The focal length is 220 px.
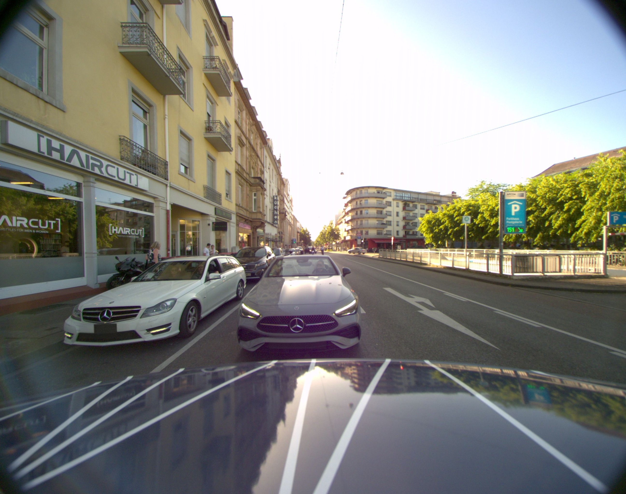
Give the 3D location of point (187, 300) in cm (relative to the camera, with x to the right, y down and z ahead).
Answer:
(-234, 95, 407)

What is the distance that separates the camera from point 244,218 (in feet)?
67.9

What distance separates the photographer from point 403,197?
6555 cm

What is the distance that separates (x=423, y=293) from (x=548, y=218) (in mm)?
19958

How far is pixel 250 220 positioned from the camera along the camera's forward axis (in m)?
22.7

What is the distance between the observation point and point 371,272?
13817 millimetres

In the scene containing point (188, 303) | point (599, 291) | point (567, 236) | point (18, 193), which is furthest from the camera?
point (567, 236)

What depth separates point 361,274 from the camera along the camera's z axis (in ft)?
42.7

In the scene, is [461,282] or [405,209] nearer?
[461,282]

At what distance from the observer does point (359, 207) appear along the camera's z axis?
202 feet

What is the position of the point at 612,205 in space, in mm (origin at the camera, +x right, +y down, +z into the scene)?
(18134, -2640, 13352)

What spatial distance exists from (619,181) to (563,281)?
35.3 feet

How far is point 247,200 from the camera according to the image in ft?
73.3

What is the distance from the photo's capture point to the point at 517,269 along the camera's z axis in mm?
9452

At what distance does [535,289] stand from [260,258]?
1104cm

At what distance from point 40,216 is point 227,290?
10766 mm

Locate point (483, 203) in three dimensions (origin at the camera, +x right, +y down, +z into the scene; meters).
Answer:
(19.53, -5.35, 25.42)

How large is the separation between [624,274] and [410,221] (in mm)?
58070

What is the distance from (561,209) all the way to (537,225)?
2.16 m

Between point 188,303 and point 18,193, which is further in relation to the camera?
point 18,193

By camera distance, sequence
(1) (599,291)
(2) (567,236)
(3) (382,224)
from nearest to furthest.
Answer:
(1) (599,291) → (2) (567,236) → (3) (382,224)

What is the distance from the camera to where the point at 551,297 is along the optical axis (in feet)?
23.9

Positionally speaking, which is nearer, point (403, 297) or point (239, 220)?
point (403, 297)
